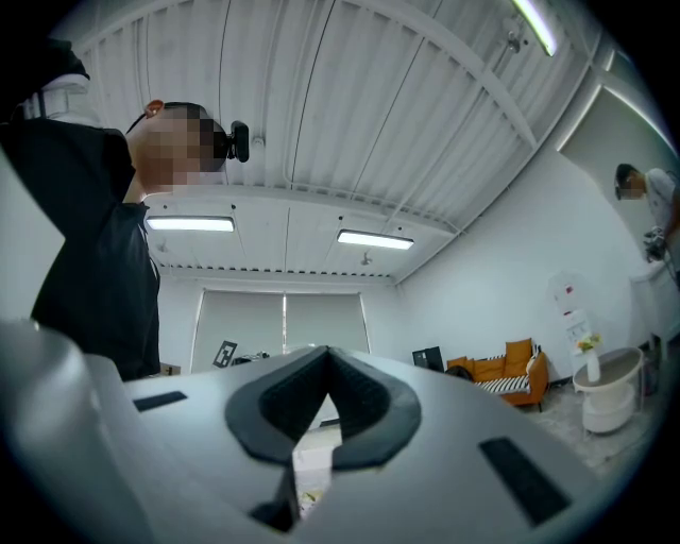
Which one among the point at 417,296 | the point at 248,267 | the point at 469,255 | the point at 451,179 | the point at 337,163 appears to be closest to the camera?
the point at 337,163

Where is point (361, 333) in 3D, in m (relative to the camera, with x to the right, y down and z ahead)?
(0.614, 1.365, 3.332)

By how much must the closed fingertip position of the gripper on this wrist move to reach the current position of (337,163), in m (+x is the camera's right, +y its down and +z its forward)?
(0.047, -1.172, 1.381)

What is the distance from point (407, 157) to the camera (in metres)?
1.454

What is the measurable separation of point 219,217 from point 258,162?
0.723 metres

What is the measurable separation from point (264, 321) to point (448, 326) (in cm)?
351.0

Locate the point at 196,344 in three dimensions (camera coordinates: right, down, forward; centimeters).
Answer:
(-257.4, 139.3, 229.5)

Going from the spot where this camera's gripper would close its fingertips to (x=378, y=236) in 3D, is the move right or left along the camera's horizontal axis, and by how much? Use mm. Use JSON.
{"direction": "right", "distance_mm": 599}

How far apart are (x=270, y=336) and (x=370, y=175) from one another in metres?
3.084

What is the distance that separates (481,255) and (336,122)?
2721 mm

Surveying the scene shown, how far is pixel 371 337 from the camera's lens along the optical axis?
3.280 meters

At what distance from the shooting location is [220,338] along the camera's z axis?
8.245 feet

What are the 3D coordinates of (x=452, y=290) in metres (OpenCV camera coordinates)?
(2.163, 0.367, 2.528)

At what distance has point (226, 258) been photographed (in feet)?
8.635

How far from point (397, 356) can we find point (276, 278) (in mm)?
3111

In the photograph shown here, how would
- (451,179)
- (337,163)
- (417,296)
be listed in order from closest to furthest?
(337,163) < (451,179) < (417,296)

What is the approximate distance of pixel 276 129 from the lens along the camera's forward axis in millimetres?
1104

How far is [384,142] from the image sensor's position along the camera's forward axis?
1313 millimetres

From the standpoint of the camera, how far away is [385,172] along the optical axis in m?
1.613

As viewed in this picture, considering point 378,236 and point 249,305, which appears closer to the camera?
point 378,236

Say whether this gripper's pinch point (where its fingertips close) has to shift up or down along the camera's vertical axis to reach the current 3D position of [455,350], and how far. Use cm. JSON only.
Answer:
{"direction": "down", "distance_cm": 136.3}

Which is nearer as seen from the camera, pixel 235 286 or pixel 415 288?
pixel 235 286

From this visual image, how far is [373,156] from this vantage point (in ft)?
4.741

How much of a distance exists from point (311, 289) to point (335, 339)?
3.834ft

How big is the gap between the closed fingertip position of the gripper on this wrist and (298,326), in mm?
3223

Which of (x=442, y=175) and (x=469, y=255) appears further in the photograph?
(x=469, y=255)

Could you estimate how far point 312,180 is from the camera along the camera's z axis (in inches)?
64.15
